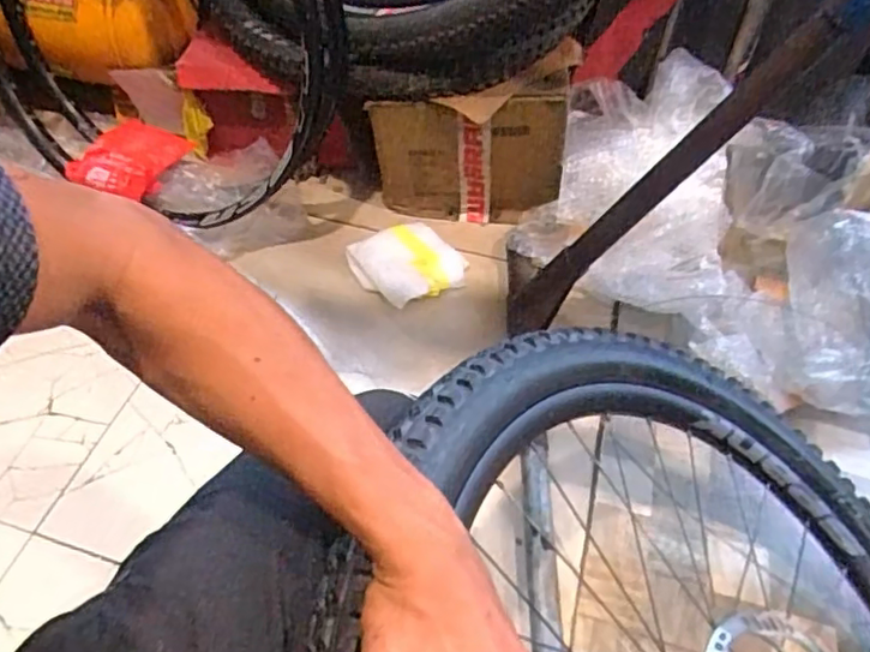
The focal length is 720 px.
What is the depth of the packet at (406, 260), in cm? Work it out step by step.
Endpoints: (359, 283), (451, 245)
Physical size ~ 15.3 cm
Size in the image = sqrt((451 - 359)**2 + (283 - 245)**2) = 100 px
Depth = focal length * physical size / size in the image = 720 * 15.3 / 100 = 110.2 cm
